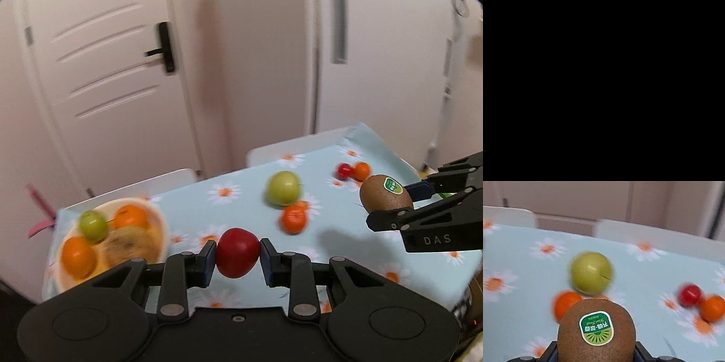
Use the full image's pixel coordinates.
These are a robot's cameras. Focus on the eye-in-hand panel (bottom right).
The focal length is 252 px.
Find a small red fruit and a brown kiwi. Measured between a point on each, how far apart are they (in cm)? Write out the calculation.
Small red fruit: pixel (689, 295), depth ≈ 30.4 cm
Brown kiwi: pixel (596, 353), depth ≈ 11.9 cm
Difference in the image plane ≈ 12.3 cm
Depth difference = 30.4 − 11.9 = 18.5 cm
Total distance = √(difference in the image plane² + depth difference²) = √(12.3² + 18.5²) = 22.2 cm
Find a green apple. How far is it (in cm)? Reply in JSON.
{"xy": [590, 273], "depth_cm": 29.7}
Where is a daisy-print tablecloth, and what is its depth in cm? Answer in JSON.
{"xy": [510, 316], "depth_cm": 30.1}
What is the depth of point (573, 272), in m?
0.308
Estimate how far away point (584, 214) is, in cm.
139.6
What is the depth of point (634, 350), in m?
0.127
